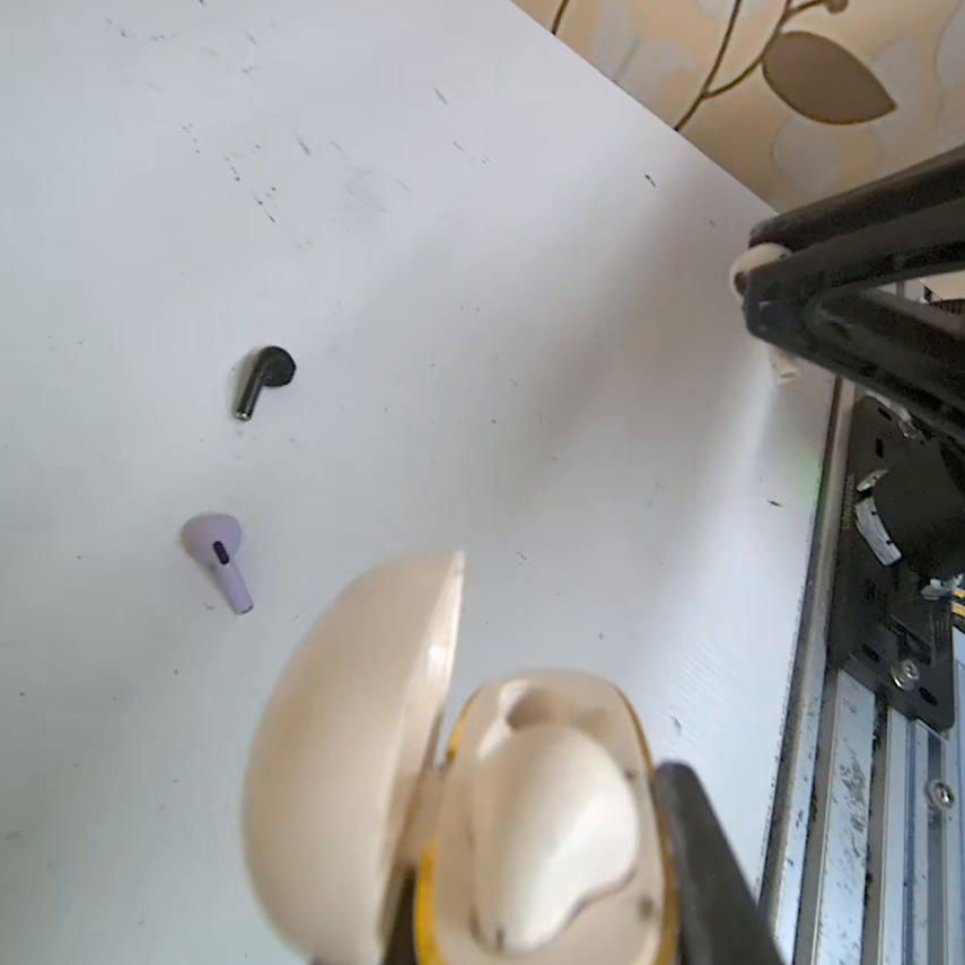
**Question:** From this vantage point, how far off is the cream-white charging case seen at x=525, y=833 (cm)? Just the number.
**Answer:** 6.3

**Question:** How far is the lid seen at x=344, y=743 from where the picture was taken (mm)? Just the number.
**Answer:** 70

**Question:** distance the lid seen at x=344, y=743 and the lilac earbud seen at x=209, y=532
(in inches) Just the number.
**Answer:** 8.2

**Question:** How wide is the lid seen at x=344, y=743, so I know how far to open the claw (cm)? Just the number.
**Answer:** 1.6

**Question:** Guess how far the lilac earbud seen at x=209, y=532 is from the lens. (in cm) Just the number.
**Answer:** 25.4

